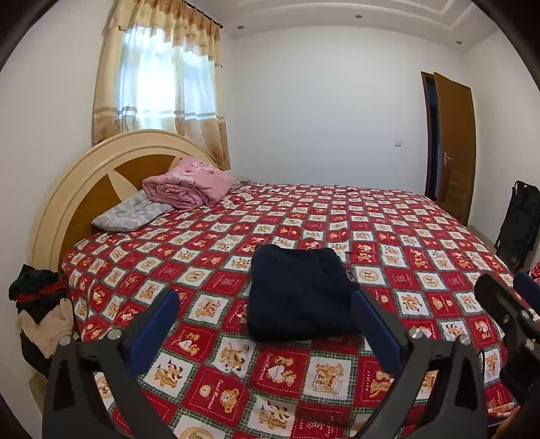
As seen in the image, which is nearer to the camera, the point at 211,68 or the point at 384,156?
the point at 211,68

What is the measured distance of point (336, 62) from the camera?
1.763 m

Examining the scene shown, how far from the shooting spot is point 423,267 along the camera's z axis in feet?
1.541

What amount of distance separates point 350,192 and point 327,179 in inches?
40.04

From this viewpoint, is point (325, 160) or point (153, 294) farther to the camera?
point (325, 160)

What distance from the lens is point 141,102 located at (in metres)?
1.044

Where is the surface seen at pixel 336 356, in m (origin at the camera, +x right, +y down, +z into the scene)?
(0.126, 0.216, 0.292)

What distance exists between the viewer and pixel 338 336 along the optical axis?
12.73 inches

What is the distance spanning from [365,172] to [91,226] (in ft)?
8.568

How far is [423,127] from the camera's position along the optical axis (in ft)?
5.690

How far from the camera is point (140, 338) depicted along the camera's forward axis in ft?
0.213

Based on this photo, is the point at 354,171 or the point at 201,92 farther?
the point at 354,171

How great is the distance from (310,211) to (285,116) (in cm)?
172.7

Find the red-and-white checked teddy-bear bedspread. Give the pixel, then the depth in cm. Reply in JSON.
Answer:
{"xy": [422, 236], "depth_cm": 64.3}

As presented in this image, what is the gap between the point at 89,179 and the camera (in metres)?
0.804

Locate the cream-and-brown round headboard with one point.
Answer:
(84, 189)

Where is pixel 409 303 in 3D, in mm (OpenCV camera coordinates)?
(328, 165, 357)

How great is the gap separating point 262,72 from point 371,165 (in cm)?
176.8

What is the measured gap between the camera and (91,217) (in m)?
0.848
